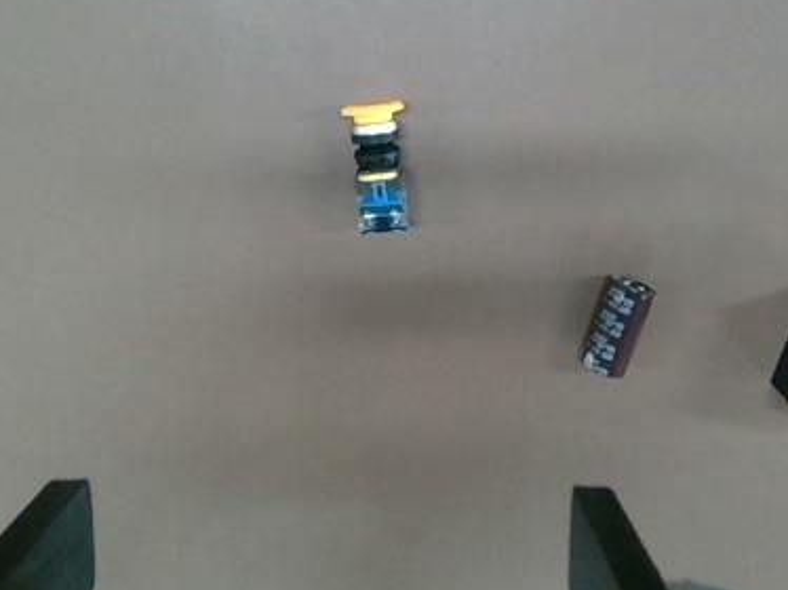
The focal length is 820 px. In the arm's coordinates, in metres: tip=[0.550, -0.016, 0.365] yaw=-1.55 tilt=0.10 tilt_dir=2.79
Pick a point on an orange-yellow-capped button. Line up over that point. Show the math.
Orange-yellow-capped button: at (378, 171)
Going straight down, the gripper lands at: (389, 193)
Error right in the picture ≈ -0.006 m
Error up in the picture ≈ 0.013 m
Picture right, in the arm's axes = (cos(yaw), sin(yaw)) = (cos(-1.55), sin(-1.55)) = (0.021, -1.000)
Picture up, in the arm's axes = (-sin(yaw), cos(yaw)) = (1.000, 0.021)
Move = error right * picture right + error up * picture up = -0.006 * (0.021, -1.000) + 0.013 * (1.000, 0.021) = (0.013, 0.006) m
Goal = tip + move = (0.550, -0.016) + (0.013, 0.006) = (0.563, -0.010) m
Distance to move = sqrt(0.013^2 + 0.006^2) = 0.014 m
Lined up to begin with (within 0.02 m)? 0.014 < 0.02, so yes
